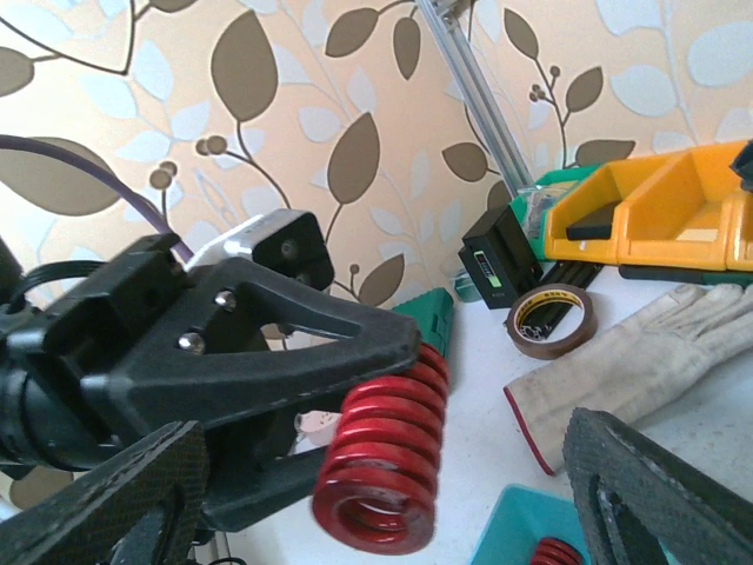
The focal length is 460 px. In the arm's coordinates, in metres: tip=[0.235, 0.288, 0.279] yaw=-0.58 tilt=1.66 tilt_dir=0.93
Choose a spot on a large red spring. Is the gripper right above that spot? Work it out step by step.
Large red spring: at (374, 491)
Going straight down, the gripper lands at: (417, 494)
Gap right in the image ≈ -0.009 m
Gap up in the image ≈ 0.001 m
Image right, in the arm's axes = (cos(yaw), sin(yaw)) = (cos(-0.58), sin(-0.58)) = (0.836, -0.548)
Image up, in the arm's axes = (-sin(yaw), cos(yaw)) = (0.548, 0.836)
Move = gap right × image right + gap up × image up = -0.009 × (0.836, -0.548) + 0.001 × (0.548, 0.836) = (-0.007, 0.006) m
Target = tip + move = (0.235, 0.288) + (-0.007, 0.006) = (0.228, 0.294) m
Length of the move = √((-0.007)² + 0.006²) = 0.009 m
Lined up (within 0.02 m)? 0.009 < 0.02, so yes
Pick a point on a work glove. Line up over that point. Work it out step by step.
Work glove: at (647, 359)
Going straight down, the gripper lands at: (417, 494)
Gap right in the image ≈ 0.131 m
Gap up in the image ≈ 0.277 m
Image right, in the arm's axes = (cos(yaw), sin(yaw)) = (cos(-0.58), sin(-0.58)) = (0.836, -0.548)
Image up, in the arm's axes = (-sin(yaw), cos(yaw)) = (0.548, 0.836)
Move = gap right × image right + gap up × image up = 0.131 × (0.836, -0.548) + 0.277 × (0.548, 0.836) = (0.261, 0.160) m
Target = tip + move = (0.235, 0.288) + (0.261, 0.160) = (0.496, 0.448) m
Length of the move = √(0.261² + 0.160²) = 0.306 m
Lined up before moving (within 0.02 m)? 0.306 ≥ 0.02, so no
